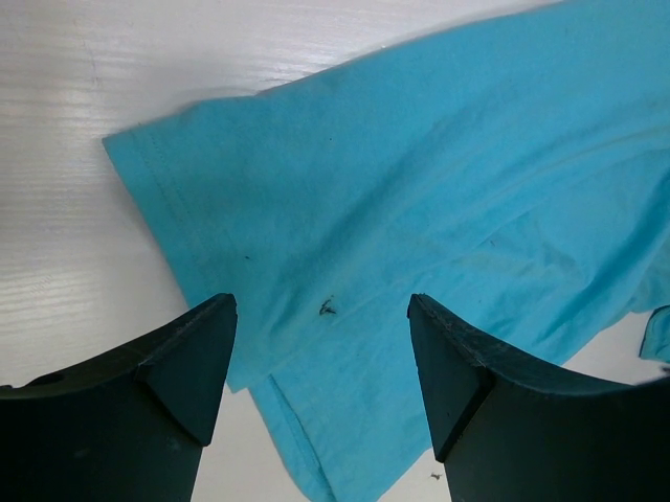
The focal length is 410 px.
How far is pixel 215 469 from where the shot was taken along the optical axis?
237 mm

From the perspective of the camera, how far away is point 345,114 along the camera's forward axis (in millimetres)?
200

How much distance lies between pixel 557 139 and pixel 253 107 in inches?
7.40

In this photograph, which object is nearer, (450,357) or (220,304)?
(450,357)

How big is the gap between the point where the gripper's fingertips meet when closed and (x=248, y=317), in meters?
0.07

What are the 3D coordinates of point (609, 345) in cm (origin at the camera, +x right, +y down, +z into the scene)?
(24.4, 8.0, 36.4)

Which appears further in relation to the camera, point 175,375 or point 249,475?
point 249,475

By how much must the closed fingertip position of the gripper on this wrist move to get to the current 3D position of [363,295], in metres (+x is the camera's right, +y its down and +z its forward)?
(0.021, 0.006, 0.087)

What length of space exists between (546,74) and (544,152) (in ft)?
0.15

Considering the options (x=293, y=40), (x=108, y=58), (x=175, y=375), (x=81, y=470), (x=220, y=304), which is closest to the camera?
(x=81, y=470)

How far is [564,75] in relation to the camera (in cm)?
23.9

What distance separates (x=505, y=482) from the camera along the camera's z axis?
2.83 inches

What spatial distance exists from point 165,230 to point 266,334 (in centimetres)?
7.4

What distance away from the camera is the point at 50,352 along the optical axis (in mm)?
182

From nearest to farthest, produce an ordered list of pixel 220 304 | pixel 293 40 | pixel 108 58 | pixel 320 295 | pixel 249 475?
pixel 220 304
pixel 108 58
pixel 293 40
pixel 320 295
pixel 249 475

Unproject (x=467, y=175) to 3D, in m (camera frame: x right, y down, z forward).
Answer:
(0.075, -0.047, 0.236)

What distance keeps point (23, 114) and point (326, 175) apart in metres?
0.12

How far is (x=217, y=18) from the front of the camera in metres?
0.17

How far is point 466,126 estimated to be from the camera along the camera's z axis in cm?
22.5

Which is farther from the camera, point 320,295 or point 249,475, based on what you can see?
point 249,475

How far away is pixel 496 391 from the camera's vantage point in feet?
0.23

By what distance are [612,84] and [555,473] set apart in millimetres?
283

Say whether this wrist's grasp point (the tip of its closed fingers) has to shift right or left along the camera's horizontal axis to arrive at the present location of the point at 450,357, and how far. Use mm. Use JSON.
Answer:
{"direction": "right", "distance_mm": 33}

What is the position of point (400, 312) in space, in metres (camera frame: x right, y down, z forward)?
(0.038, 0.034, 0.252)

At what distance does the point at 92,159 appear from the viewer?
166 millimetres

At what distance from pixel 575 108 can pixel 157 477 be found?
0.28m

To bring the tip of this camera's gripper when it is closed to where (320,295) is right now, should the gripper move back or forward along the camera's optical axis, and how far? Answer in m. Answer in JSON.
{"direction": "forward", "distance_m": 0.075}
